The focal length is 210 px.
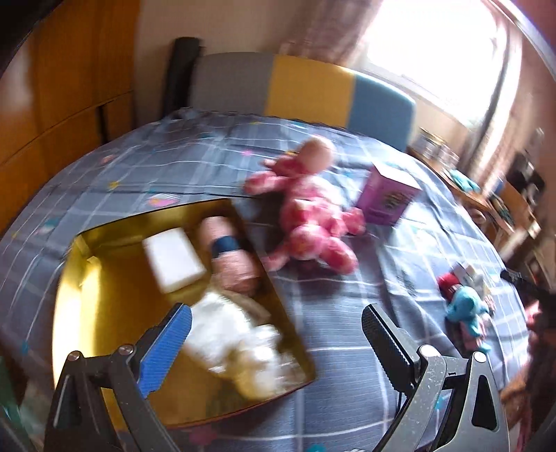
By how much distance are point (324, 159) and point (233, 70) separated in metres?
0.78

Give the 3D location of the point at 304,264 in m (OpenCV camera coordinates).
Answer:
(0.043, 0.033, 0.320)

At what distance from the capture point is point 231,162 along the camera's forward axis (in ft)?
1.68

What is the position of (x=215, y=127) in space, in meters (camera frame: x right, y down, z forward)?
(-0.219, -0.410, 0.666)

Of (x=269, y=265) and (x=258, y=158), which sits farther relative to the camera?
(x=258, y=158)

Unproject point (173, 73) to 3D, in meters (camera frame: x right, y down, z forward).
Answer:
(-0.517, -0.852, 0.727)

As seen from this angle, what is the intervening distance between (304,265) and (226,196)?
20.8cm

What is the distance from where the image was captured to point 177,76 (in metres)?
0.74

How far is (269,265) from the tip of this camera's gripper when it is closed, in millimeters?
158

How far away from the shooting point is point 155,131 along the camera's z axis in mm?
641

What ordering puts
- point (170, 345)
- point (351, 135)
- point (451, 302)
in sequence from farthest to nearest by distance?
point (351, 135) → point (451, 302) → point (170, 345)

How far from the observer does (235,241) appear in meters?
0.28

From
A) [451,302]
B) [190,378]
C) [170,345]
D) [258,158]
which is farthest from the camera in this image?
[258,158]

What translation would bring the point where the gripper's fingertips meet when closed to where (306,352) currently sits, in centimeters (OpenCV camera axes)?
(2.8, 6.6, 4.5)

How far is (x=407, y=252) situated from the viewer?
389 millimetres

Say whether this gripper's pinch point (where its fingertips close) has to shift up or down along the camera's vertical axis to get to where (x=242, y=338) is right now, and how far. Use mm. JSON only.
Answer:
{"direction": "down", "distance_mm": 58}

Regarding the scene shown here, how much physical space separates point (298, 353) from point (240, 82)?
3.343ft

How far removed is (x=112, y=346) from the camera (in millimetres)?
180

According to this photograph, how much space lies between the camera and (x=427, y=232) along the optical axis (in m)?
0.46

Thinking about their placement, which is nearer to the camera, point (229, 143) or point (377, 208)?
point (377, 208)

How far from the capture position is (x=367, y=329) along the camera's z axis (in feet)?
0.32

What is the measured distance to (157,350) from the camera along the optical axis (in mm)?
70

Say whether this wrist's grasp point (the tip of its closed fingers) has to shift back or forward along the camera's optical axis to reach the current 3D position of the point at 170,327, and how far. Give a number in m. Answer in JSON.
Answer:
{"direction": "back", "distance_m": 0.047}

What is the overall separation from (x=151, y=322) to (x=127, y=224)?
15.7 centimetres

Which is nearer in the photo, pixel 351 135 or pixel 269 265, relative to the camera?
pixel 269 265

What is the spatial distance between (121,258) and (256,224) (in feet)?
0.77

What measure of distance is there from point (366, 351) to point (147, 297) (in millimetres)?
293
